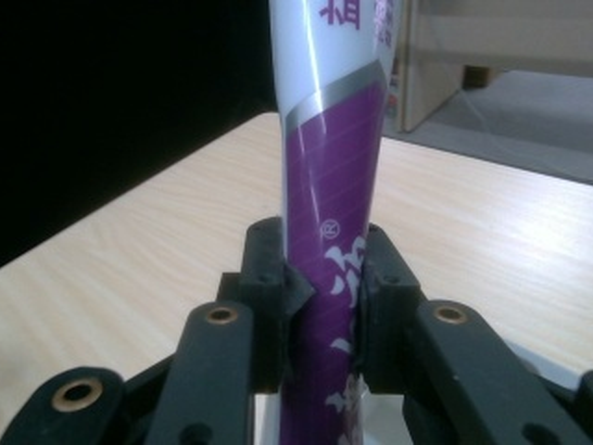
Depth estimate for the spot at pixel (328, 228), please.
Looks like 3.2 in.
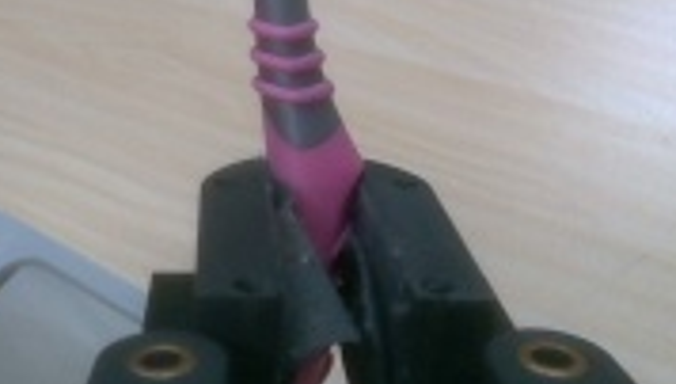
Depth estimate for the spot at pixel (138, 382), please.
Looks like 2.6 in.
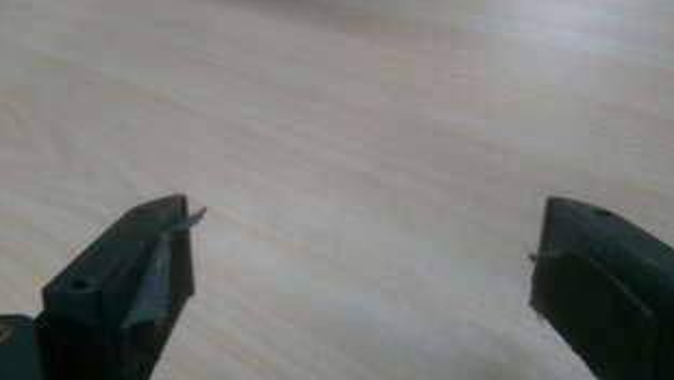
Depth estimate for the spot at pixel (96, 100), please.
Looks like 8.2 in.
